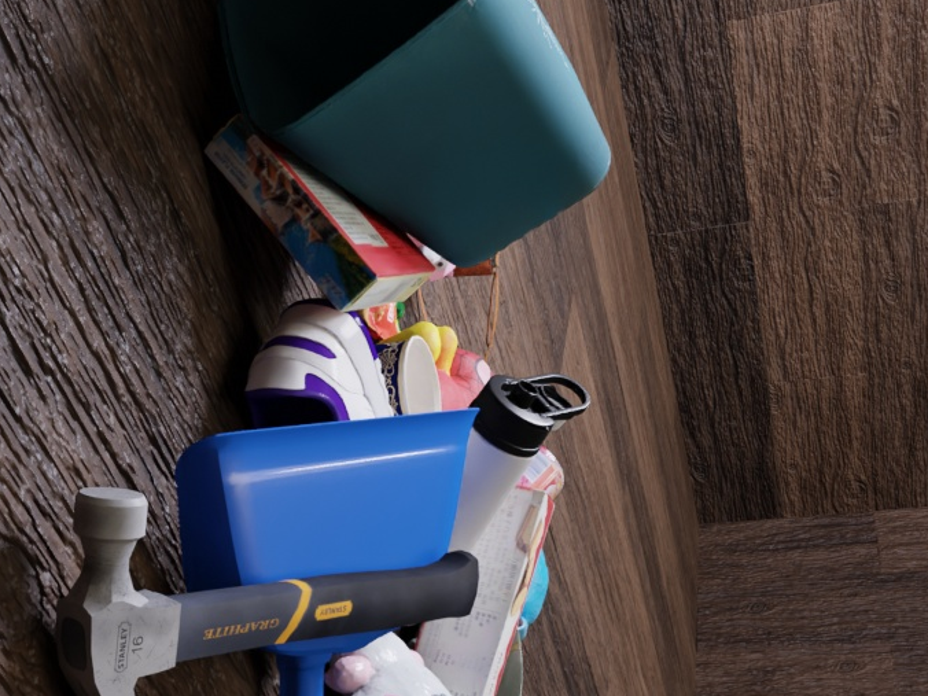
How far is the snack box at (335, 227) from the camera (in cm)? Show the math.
Endpoints: (226, 124), (404, 300)
Physical size ~ 17.7 cm
Size in the image = sqrt((404 - 226)**2 + (300 - 124)**2) = 250 px
Focal length ~ 1260 px
Depth = focal length * physical size / size in the image = 1260 * 17.7 / 250 = 89.2 cm
